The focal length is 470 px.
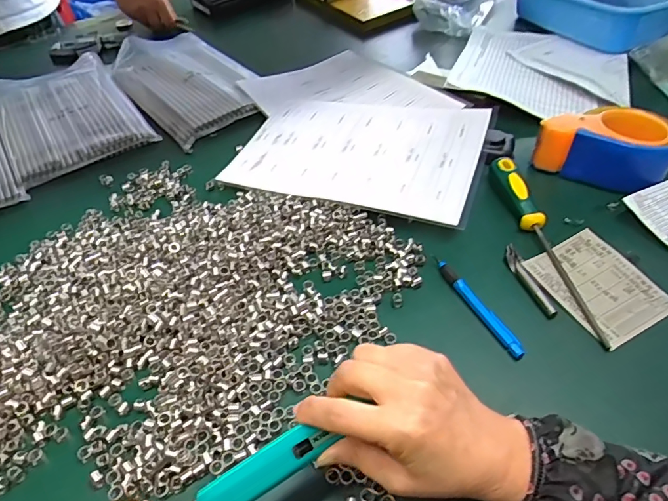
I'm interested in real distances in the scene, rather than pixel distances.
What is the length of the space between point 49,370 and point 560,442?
1.297 feet

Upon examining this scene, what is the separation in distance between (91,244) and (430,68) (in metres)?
0.554

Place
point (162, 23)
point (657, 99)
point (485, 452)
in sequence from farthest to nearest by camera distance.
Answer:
1. point (162, 23)
2. point (657, 99)
3. point (485, 452)

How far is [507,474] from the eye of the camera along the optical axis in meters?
0.268

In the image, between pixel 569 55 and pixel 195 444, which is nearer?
pixel 195 444

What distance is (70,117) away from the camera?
0.707 metres

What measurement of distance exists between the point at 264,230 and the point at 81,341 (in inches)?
7.86

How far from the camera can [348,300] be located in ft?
1.467

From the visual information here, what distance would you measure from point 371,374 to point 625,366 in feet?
0.831

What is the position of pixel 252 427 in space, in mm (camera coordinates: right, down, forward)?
(-64, 138, 367)

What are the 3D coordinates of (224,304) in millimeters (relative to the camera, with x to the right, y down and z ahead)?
(-103, 51, 444)

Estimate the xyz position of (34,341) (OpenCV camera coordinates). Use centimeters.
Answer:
(-26.9, 8.2, 42.3)

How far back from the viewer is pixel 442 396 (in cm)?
27.2

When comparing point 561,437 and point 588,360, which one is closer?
point 561,437

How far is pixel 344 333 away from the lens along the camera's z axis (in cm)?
42.3

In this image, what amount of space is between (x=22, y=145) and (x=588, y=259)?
0.735 meters

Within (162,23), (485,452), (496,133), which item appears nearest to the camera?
(485,452)

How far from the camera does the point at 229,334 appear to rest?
41.9cm

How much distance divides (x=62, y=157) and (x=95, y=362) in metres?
0.358

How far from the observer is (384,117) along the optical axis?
64.6 cm

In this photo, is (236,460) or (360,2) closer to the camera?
(236,460)

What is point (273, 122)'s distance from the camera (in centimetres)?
66.8

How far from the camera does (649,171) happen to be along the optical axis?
20.88 inches
